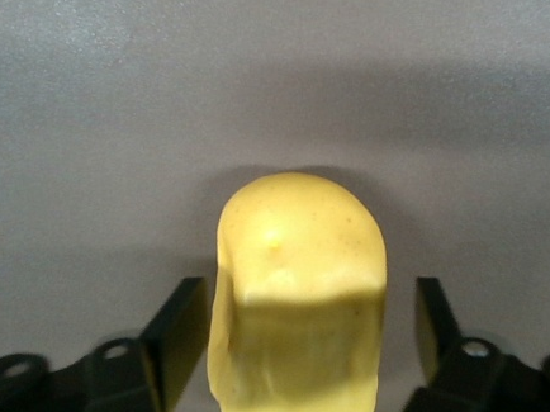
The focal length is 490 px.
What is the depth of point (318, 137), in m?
0.174
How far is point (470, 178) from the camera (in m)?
0.180
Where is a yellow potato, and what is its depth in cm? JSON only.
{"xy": [297, 313], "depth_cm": 13.6}
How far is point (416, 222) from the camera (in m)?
0.181
